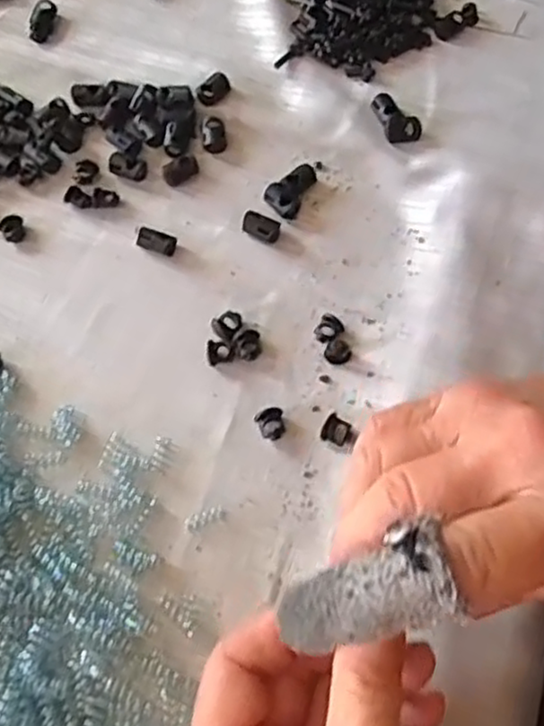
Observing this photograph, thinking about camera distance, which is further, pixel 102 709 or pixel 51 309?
pixel 51 309

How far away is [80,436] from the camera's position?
0.319 m

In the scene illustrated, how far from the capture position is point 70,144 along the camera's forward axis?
1.227 feet

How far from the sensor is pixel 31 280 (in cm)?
35.1

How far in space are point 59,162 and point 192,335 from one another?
133 mm

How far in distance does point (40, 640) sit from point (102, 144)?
0.812 ft

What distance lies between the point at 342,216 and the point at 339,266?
33 millimetres

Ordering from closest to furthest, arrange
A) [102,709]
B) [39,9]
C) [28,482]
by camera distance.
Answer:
[102,709], [28,482], [39,9]

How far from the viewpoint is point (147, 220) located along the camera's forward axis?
1.190ft

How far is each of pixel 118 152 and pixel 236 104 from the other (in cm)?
7.4

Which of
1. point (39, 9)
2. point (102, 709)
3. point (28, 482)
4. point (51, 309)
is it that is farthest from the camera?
point (39, 9)

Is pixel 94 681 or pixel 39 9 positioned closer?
pixel 94 681

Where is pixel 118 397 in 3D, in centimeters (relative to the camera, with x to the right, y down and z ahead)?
(-7.1, 1.2, 32.8)

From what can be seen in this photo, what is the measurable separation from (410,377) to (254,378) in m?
0.074

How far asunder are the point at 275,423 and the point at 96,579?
9.5 centimetres

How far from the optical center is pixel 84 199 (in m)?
0.364

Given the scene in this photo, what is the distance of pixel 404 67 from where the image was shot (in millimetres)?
385

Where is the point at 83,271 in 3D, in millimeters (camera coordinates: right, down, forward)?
(-97, -51, 353)

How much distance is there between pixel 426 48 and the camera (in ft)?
1.277

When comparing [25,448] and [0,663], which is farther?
[25,448]

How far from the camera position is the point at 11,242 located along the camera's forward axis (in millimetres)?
357

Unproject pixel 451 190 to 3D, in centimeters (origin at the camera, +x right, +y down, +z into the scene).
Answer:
(9.7, -9.6, 35.0)

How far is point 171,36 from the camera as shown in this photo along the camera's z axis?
0.406 metres
